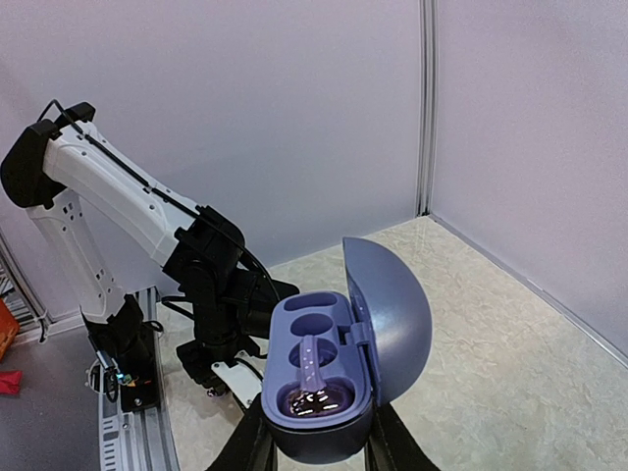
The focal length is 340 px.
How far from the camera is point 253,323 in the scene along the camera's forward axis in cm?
35.7

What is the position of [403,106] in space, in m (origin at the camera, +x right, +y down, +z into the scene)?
(0.212, -0.307, 0.746)

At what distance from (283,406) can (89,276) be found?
423 mm

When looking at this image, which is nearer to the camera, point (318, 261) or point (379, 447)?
point (379, 447)

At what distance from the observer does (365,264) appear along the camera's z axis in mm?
97

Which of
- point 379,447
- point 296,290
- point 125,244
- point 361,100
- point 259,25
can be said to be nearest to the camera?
point 379,447

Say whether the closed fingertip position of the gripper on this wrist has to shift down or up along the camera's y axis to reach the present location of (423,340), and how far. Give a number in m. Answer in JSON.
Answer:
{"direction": "up", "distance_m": 0.025}

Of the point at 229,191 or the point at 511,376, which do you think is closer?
the point at 511,376

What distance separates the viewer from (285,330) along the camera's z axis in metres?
0.098

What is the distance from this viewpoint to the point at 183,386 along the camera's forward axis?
18.75 inches

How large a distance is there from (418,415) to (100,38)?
783mm

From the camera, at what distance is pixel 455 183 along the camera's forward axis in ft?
2.539

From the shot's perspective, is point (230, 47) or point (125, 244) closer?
point (230, 47)

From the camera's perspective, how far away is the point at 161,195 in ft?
1.049

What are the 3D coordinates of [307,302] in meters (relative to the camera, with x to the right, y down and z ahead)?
(-0.003, 0.023, 0.110)

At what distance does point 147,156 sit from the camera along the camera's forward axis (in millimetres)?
563

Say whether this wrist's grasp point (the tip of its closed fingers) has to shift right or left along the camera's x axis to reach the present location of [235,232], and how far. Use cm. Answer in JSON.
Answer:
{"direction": "left", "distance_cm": 9.0}

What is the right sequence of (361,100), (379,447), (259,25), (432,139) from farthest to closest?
(432,139), (361,100), (259,25), (379,447)

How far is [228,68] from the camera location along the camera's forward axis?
55.1cm

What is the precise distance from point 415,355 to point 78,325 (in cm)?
77.2

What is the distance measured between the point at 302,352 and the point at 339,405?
17 millimetres

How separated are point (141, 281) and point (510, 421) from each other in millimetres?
758

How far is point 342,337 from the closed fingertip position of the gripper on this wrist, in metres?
0.024

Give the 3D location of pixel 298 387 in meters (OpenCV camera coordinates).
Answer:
(-0.004, 0.037, 0.076)

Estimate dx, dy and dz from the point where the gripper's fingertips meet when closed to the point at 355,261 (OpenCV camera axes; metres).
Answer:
(0.011, -0.045, 0.006)

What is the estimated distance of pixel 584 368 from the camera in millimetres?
409

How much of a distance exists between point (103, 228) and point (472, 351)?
2.394 ft
